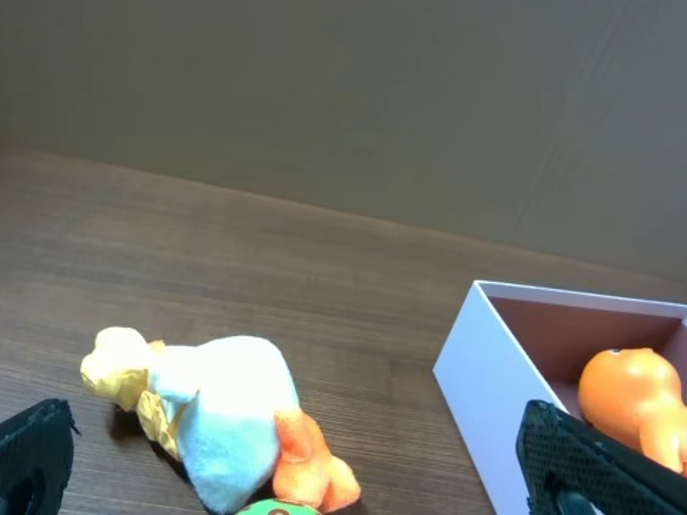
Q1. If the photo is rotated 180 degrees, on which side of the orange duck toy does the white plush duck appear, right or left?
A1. right

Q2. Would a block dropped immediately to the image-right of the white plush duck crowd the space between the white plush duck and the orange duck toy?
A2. yes

